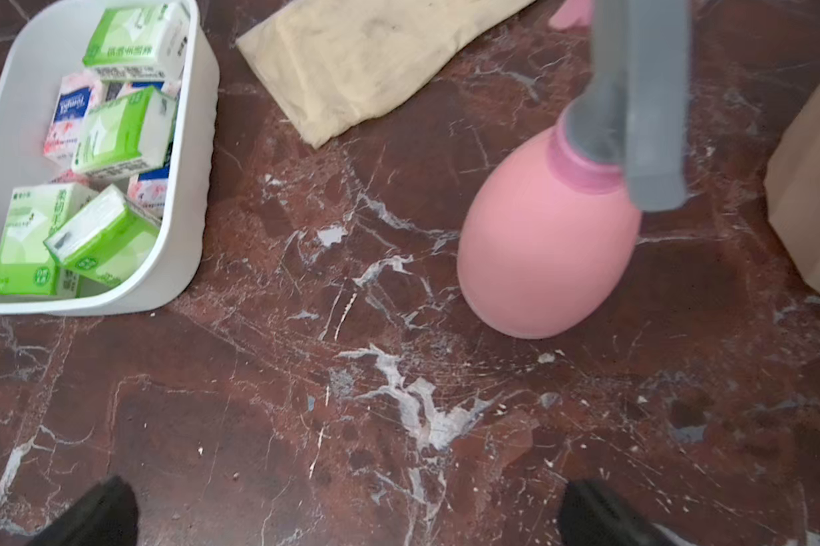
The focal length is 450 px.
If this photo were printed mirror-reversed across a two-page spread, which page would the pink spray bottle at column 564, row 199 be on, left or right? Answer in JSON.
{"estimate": "left"}
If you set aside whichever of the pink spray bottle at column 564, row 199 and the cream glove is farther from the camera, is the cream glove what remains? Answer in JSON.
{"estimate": "no"}
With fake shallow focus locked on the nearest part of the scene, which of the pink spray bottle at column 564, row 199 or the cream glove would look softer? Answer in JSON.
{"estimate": "the cream glove"}
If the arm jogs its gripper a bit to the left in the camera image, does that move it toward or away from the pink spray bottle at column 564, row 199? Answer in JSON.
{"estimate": "away from"}
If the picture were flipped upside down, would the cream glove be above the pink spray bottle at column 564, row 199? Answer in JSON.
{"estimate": "no"}
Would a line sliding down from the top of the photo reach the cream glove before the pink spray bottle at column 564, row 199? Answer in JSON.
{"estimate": "yes"}
